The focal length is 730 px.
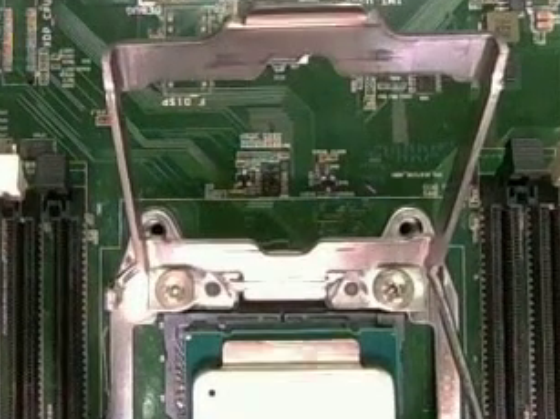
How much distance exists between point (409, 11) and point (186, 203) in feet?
0.215

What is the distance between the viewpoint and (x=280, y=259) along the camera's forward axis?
153mm

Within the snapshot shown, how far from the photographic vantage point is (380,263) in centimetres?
15.5

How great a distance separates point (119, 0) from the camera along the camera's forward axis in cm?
16.0

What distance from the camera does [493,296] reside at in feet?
0.537

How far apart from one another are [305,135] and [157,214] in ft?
0.122

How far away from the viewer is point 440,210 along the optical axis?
15.2 centimetres

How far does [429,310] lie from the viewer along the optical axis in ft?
0.532

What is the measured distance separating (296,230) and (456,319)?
39 millimetres

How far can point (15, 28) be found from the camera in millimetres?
158

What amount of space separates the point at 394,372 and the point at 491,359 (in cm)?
2.2

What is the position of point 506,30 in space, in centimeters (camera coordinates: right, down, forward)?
(4.9, -4.0, 16.4)

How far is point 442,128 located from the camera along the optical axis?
164 millimetres

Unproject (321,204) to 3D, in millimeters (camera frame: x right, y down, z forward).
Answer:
(9, -1, 163)

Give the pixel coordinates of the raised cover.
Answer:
[305,44]
